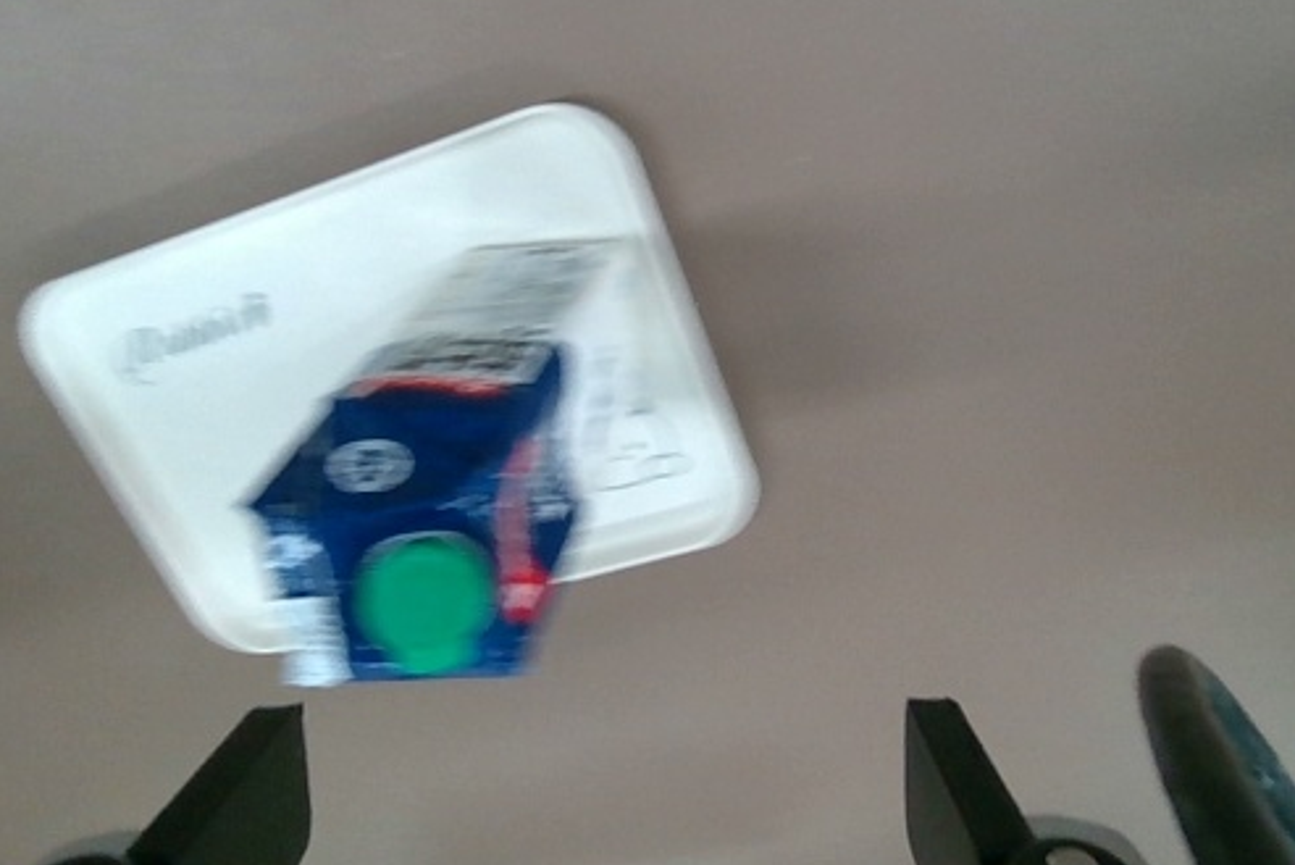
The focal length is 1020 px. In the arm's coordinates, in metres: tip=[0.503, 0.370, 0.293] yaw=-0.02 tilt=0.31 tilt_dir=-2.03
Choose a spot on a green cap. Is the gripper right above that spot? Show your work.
Green cap: pixel (424, 595)
Spot straight below the gripper: (736, 217)
Offset right in the picture ≈ -0.058 m
Offset up in the picture ≈ -0.031 m
Picture right, in the arm's axes = (cos(yaw), sin(yaw)) = (cos(-0.02), sin(-0.02)) = (1.000, -0.020)
Picture up, in the arm's axes = (-sin(yaw), cos(yaw)) = (0.020, 1.000)
Move = offset right × picture right + offset up × picture up = -0.058 × (1.000, -0.020) + (-0.031) × (0.020, 1.000) = (-0.059, -0.030) m
Target = tip + move = (0.503, 0.370) + (-0.059, -0.030) = (0.444, 0.340) m
Length of the move = √((-0.059)² + (-0.030)²) = 0.066 m
Lined up (within 0.02 m)? 0.066 ≥ 0.02, so no
